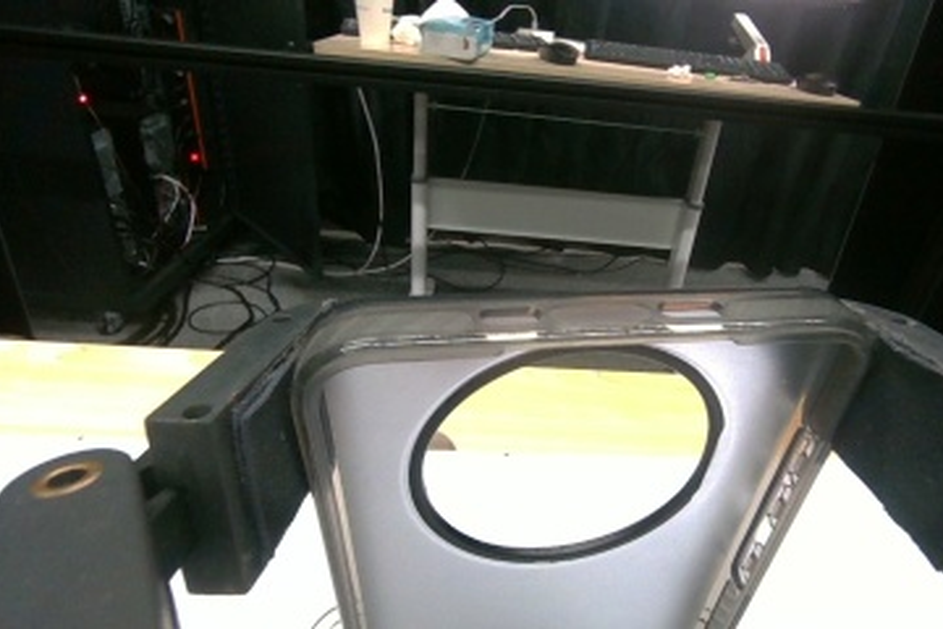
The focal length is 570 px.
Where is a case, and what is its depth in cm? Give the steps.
Location: (768, 349)
Edges: (309, 470), (822, 456)
Apparent size = √((822 - 309)² + (470 - 456)²) = 513 px
True size ≈ 7.7 cm
Distance = focal length × true size / apparent size = 570 × 7.7 / 513 = 8.6 cm
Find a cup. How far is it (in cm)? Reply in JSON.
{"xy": [378, 32], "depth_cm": 107.9}
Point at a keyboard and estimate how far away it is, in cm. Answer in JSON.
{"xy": [601, 51], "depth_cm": 123.5}
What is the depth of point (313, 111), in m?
1.535
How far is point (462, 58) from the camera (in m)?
1.017
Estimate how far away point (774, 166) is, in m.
1.957
